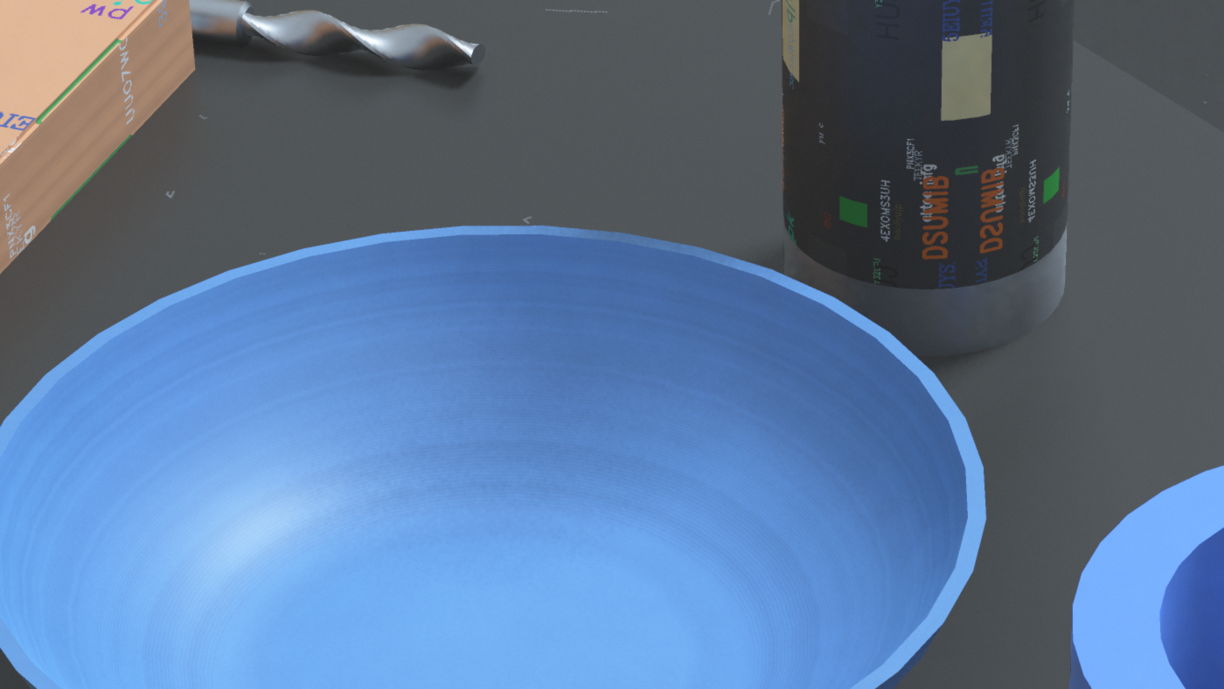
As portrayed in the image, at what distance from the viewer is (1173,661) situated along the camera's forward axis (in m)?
0.731

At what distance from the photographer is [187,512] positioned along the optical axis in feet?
2.624

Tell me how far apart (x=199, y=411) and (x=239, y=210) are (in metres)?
0.108

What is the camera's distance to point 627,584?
31.29 inches

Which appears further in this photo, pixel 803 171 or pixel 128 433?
pixel 803 171

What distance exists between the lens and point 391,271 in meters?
0.826

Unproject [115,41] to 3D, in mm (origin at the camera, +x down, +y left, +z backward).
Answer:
(-62, 101, -924)

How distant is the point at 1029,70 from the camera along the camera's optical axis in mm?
834

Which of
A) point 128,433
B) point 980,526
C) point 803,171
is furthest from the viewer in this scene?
point 803,171

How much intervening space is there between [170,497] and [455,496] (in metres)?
0.052

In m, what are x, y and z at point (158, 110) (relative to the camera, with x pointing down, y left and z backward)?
(-0.049, 0.094, -0.946)

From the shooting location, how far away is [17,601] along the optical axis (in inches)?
29.62

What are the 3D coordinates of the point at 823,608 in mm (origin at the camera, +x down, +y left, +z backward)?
(45, -36, -776)

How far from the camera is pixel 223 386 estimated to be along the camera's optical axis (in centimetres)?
81.4

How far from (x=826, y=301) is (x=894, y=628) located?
3.00 inches

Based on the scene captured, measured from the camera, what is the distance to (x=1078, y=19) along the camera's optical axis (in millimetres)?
2762

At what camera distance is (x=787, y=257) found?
2.870 feet

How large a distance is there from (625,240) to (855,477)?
67mm

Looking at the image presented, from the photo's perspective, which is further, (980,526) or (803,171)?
(803,171)

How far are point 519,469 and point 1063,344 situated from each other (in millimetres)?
113

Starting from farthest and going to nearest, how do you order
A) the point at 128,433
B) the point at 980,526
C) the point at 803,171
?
the point at 803,171 → the point at 128,433 → the point at 980,526

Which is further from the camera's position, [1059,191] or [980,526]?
[1059,191]

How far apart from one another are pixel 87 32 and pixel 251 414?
0.142 m
